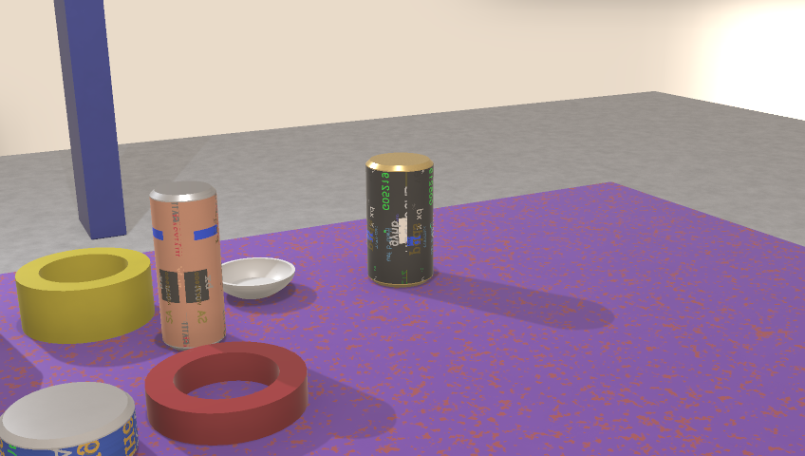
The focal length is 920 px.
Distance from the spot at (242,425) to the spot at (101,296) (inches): 8.9
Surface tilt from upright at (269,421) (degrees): 0
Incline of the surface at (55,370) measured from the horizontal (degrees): 0
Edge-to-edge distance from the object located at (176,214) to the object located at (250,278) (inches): 2.0
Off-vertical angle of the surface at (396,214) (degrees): 0
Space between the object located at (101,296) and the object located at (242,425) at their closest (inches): 4.4
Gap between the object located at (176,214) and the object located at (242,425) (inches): 1.6
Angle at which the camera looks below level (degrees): 17
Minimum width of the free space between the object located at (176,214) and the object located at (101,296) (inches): 1.3
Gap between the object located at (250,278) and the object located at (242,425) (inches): 5.1
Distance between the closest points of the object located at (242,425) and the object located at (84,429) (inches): 0.6
